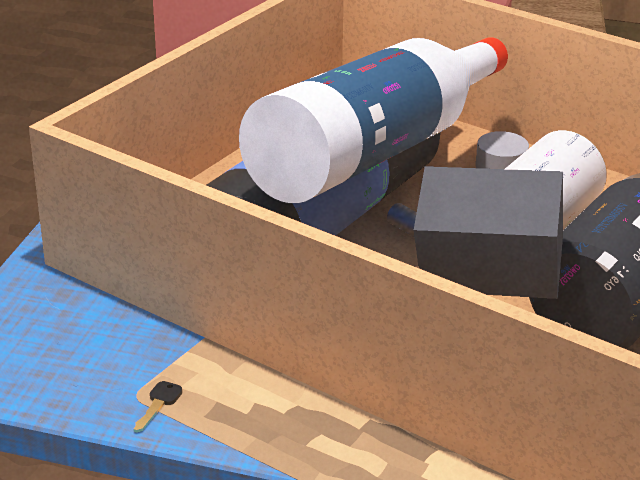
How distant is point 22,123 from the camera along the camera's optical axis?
3195mm

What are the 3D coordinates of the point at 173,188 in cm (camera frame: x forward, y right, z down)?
(92.2, -9.9, -3.5)

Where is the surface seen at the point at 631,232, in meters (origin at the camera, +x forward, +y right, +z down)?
(0.932, 0.213, -0.005)

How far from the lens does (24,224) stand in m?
2.83

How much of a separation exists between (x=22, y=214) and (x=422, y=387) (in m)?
2.11

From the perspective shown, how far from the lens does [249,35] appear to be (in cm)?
115.7

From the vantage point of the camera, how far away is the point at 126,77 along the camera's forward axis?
1054mm

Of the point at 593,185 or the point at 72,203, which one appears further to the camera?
the point at 593,185

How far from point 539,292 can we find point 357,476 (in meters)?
0.17

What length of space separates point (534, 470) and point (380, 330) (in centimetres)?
12.9

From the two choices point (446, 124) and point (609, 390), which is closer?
point (609, 390)

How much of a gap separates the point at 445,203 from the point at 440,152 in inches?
12.75

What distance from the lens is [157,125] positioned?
42.99 inches

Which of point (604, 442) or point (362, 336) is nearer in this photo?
point (604, 442)

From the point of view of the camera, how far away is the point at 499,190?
881 mm

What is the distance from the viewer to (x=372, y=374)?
2.915ft

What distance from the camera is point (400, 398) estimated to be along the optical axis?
34.77 inches
